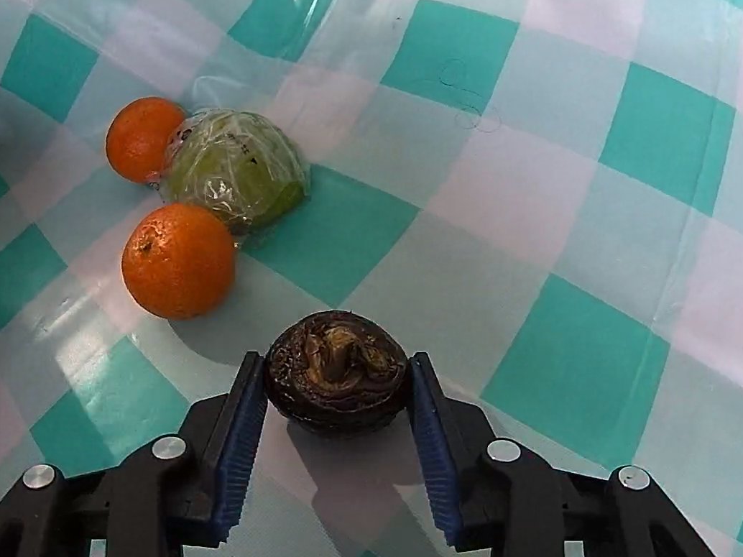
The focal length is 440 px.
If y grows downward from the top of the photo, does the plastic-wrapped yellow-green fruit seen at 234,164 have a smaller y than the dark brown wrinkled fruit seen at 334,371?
yes
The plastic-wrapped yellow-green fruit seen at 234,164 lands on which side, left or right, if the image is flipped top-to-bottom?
left
